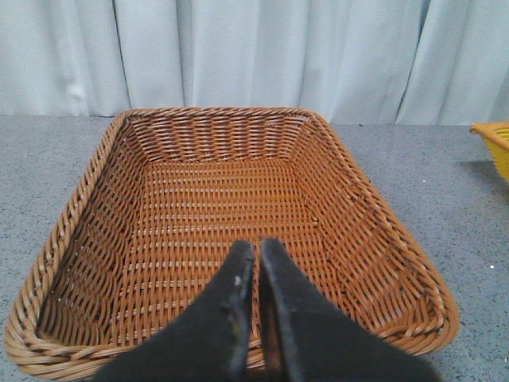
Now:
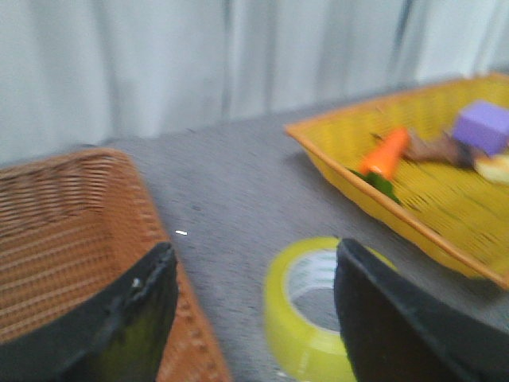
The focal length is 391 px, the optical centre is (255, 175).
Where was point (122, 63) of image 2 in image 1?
[319, 51]
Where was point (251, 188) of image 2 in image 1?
[424, 178]
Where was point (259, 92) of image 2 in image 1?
[436, 102]
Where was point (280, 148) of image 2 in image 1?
[454, 153]
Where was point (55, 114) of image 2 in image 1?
[255, 85]
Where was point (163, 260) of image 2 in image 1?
on the gripper
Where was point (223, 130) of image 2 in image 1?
[393, 129]
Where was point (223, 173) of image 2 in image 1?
[395, 161]
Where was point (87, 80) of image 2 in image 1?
[289, 61]
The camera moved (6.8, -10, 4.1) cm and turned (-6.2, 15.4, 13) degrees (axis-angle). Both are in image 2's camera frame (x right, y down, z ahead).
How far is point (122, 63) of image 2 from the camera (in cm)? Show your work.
In image 1: (319, 51)
Lens distortion: small
With the camera's turn undone = (319, 51) rotated by (6.2, -15.4, -13) degrees = (179, 3)
Shift in y = 3 - 63 = -60 px
Pixels from centre = 3 - 175 = -172 px
Depth = (focal length * move down - pixels from centre * move ahead) / shift = (391 * (-10) - (-172) * 4.1) / (-60) = (-3910 - (-705.2)) / (-60) = -3204.8 / (-60) = 53.4 cm
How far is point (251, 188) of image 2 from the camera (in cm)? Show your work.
In image 1: (424, 178)
Lens distortion: small
With the camera's turn undone = (424, 178) rotated by (6.2, -15.4, -13) degrees = (304, 113)
Shift in y = 113 - 188 = -75 px
Pixels from centre = 113 - 175 = -62 px
Depth = (focal length * move down - pixels from centre * move ahead) / shift = (391 * (-10) - (-62) * 4.1) / (-75) = (-3910 - (-254.2)) / (-75) = -3655.8 / (-75) = 48.7 cm
